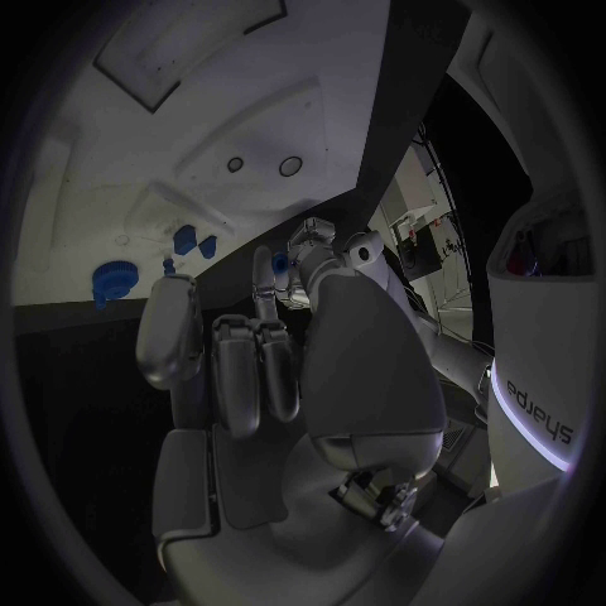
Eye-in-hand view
How much distance separates the camera from the surface at (x=208, y=219)? Answer in centimetres. Reply in plain English.
I'd estimate 15.4 cm.
How far is the surface at (x=388, y=217) from me, looking through this camera? Answer in centimetres. Reply in plain English.
It's roughly 132.7 cm from the lens.
At what distance from the camera does the surface at (x=160, y=250) appear? Answer in centimetres. Reply in plain English.
It's roughly 15.3 cm from the lens.
The surface at (x=400, y=224) nearer to the lens than the surface at (x=150, y=250)? Yes or no?
no
